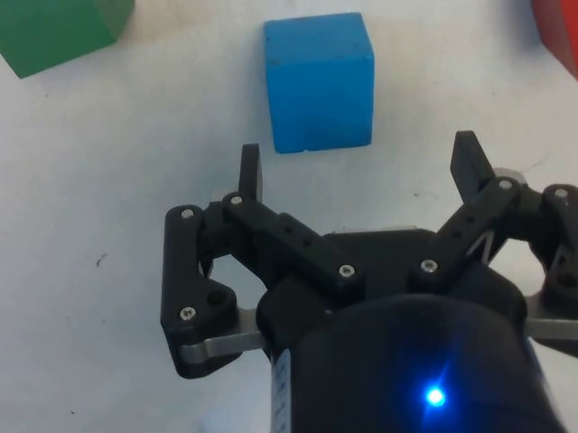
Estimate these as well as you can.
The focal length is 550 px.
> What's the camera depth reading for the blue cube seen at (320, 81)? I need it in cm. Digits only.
25.2
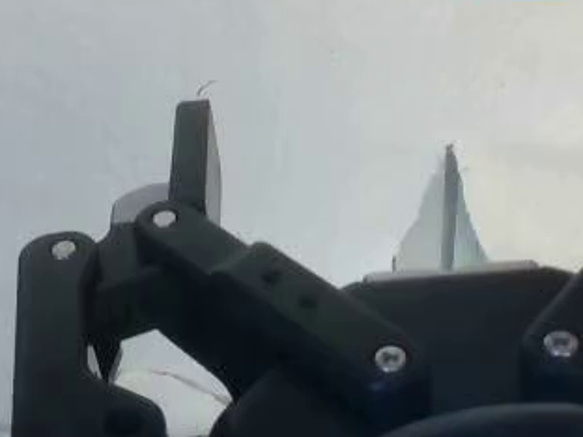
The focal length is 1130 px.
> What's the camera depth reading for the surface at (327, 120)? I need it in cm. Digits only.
68.8
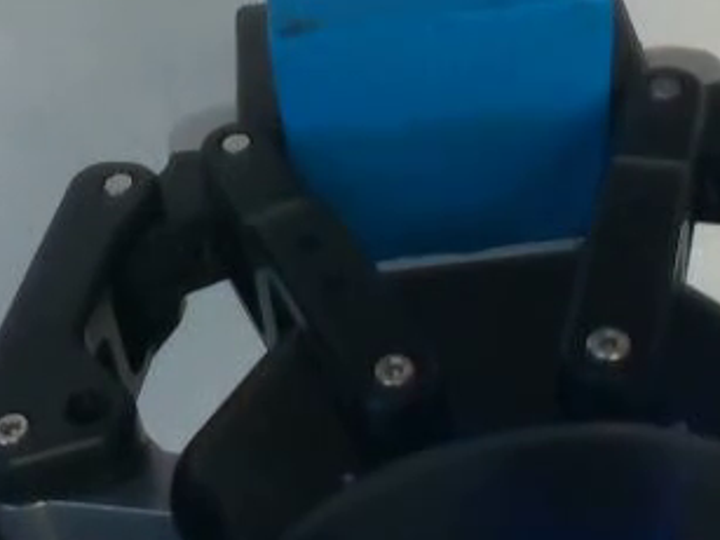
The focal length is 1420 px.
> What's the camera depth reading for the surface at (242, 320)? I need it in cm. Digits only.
56.1
